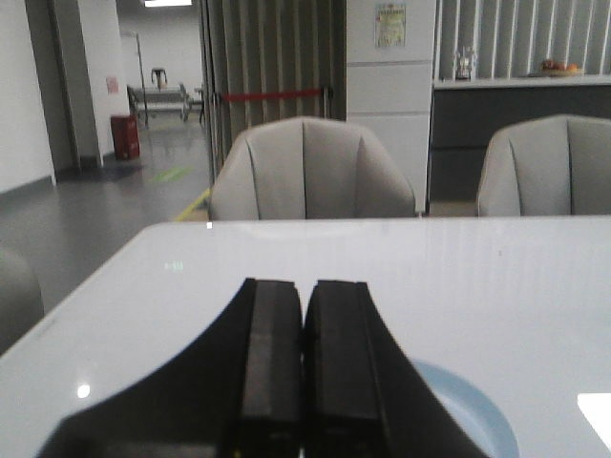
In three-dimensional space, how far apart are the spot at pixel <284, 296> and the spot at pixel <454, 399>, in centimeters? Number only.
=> 36.2
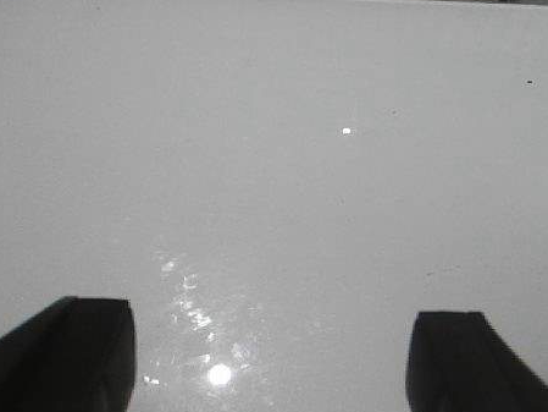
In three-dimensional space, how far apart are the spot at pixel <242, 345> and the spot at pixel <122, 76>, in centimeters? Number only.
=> 34.8
